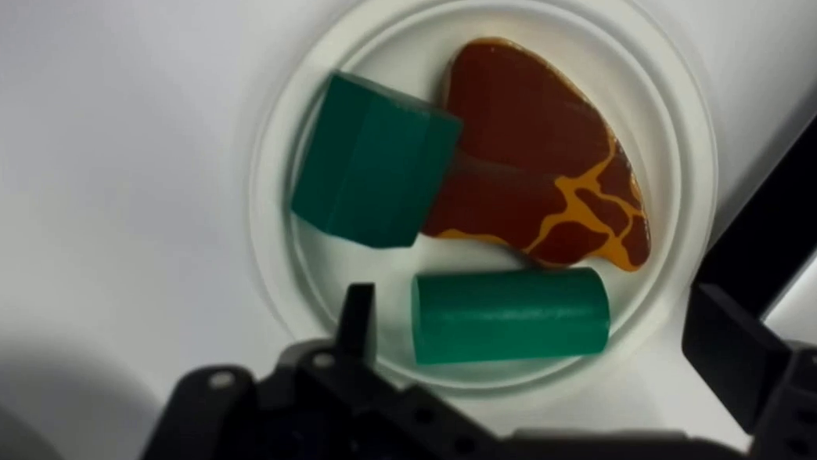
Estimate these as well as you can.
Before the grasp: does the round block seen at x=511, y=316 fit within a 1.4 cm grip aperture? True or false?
False

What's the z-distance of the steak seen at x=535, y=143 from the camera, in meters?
It's roughly 0.187 m from the lens.

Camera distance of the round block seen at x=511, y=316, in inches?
It's roughly 7.4 in from the lens.

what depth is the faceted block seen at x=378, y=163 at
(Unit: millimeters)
Approximately 158 mm.

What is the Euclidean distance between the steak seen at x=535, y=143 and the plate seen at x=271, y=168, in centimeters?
It comes to 8.5 cm.

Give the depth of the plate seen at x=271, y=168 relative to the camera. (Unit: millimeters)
Looks like 179 mm.

